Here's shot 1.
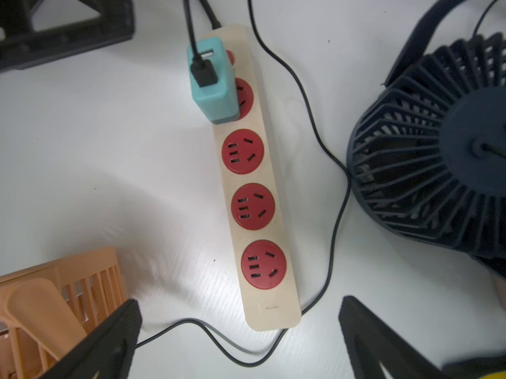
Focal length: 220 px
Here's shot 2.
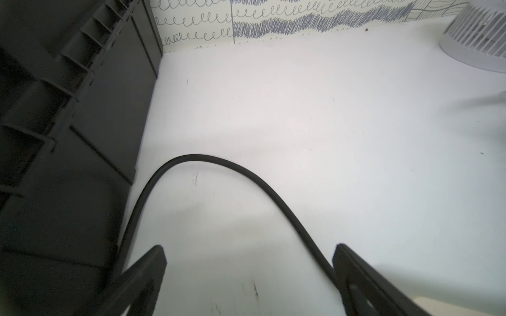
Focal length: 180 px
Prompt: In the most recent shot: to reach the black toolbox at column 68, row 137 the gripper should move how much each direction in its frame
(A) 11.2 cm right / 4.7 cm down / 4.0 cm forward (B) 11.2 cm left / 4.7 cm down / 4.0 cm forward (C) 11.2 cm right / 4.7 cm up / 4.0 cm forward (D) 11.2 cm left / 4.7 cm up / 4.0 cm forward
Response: (D)

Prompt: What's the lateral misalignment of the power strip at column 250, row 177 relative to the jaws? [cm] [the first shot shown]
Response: 0.9 cm right

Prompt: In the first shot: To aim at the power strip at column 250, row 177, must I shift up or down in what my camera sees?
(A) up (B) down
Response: (A)

